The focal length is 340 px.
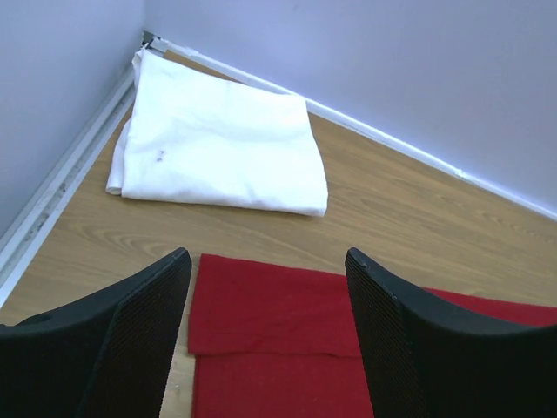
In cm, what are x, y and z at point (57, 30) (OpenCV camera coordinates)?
(-21.8, -17.8, 33.0)

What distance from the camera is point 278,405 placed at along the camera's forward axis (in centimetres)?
34.0

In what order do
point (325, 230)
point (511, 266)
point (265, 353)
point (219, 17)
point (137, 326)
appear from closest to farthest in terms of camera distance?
1. point (137, 326)
2. point (265, 353)
3. point (325, 230)
4. point (219, 17)
5. point (511, 266)

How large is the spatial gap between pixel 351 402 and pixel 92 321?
36.4cm

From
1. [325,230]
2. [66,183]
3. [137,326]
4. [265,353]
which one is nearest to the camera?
[137,326]

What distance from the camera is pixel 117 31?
1.490 ft

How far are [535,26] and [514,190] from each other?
1.118 feet

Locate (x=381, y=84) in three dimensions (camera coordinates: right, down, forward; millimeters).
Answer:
(163, -209, 548)

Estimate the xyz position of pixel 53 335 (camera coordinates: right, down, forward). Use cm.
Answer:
(-4.2, 2.2, 6.2)

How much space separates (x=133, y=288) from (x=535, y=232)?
76.7 centimetres

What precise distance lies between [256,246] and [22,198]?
26.0cm

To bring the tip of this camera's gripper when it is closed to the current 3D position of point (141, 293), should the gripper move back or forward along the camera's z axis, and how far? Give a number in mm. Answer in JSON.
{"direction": "back", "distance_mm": 50}

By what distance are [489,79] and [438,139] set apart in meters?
0.13

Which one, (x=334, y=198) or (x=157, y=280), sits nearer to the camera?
(x=157, y=280)

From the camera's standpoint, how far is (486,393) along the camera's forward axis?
0.178 feet

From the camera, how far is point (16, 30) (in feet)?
0.91

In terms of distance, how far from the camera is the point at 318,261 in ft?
1.45

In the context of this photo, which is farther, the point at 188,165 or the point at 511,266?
the point at 511,266

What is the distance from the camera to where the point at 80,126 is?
43.3 centimetres

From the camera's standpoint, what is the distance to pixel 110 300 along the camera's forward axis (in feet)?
0.29

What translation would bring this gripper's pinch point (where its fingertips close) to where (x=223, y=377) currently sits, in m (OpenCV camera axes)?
(-0.050, 0.143, 0.184)

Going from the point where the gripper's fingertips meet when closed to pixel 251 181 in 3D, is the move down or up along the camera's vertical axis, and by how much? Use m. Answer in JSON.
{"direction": "up", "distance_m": 0.057}

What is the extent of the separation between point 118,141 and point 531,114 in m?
0.62

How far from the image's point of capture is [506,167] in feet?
2.10

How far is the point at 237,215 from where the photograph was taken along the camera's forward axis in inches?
16.90

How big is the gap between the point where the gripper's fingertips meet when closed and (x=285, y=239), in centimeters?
29.0
